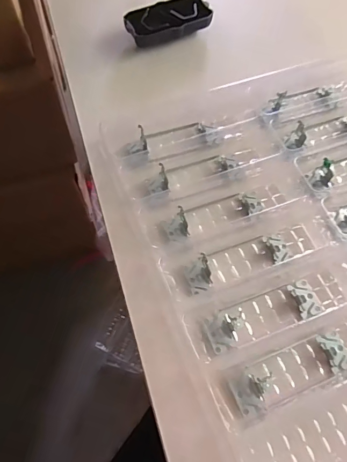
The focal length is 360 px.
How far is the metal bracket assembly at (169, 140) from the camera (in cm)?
39.4
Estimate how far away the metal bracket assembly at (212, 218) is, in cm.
35.9
